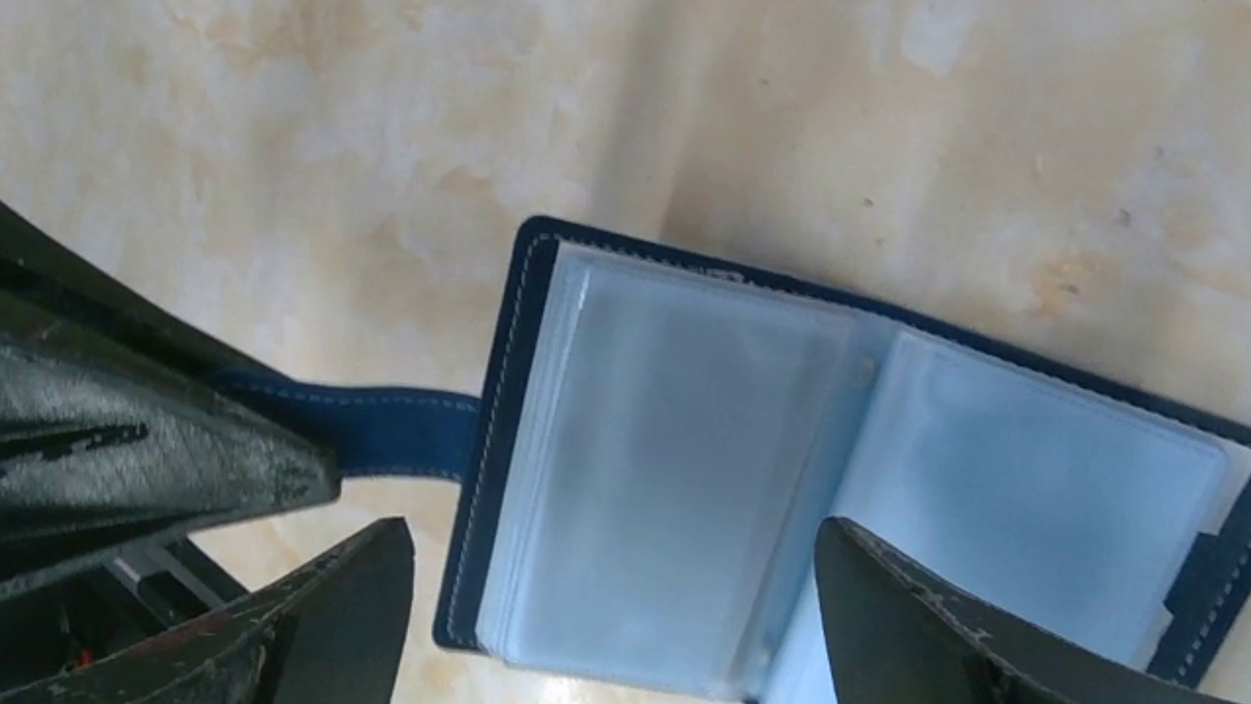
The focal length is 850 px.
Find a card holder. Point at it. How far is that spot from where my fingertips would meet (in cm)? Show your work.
Where the fingertips would meet: pixel (613, 534), depth ≈ 14.9 cm
Card holder: pixel (724, 402), depth ≈ 17.2 cm
Forward = object depth - fingertip depth = 17.2 - 14.9 = 2.3 cm
Right of the fingertips ≈ 2.2 cm
Down from the fingertips ≈ -2.3 cm
Total distance = sqrt(forward^2 + right^2 + down^2) = sqrt(2.3^2 + 2.2^2 + (-2.3)^2) = 3.9 cm
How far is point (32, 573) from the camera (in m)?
0.153
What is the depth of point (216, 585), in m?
0.343
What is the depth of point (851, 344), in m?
0.170
